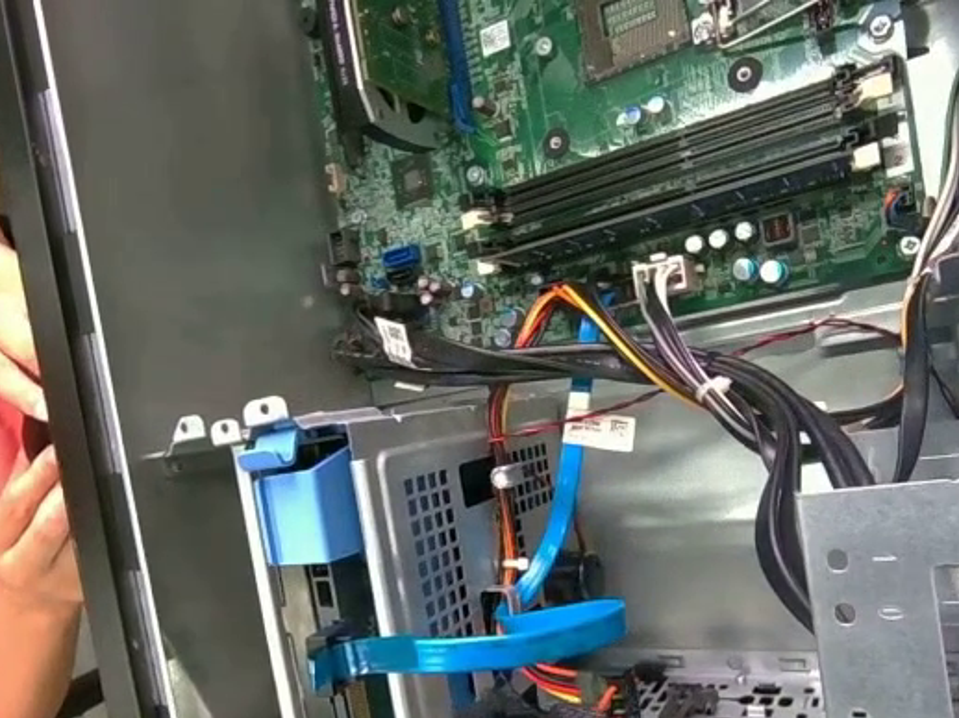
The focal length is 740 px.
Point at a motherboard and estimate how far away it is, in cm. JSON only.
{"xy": [521, 147], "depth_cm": 31.1}
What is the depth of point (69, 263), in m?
0.230
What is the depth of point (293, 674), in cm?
22.6
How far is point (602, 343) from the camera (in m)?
0.260
